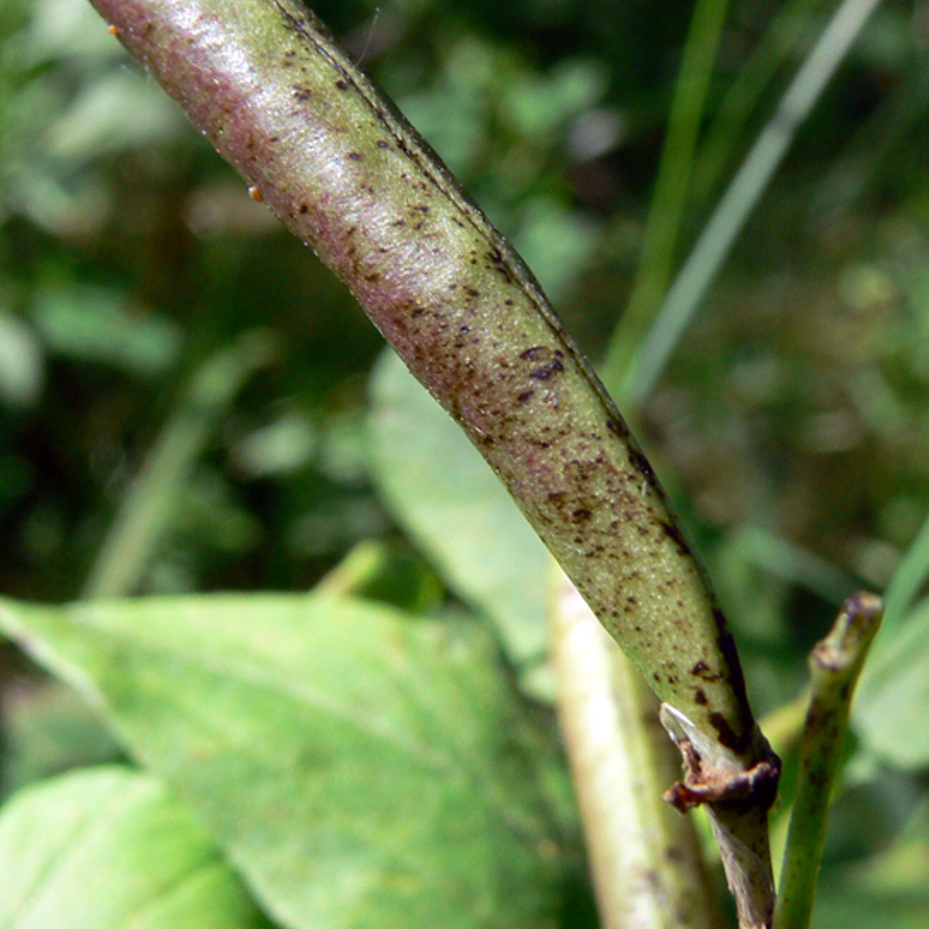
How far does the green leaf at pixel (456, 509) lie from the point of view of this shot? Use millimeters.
127mm.
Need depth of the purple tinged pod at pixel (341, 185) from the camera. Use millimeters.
74mm.
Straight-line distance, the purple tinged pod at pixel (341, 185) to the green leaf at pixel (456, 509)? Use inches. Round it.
2in.
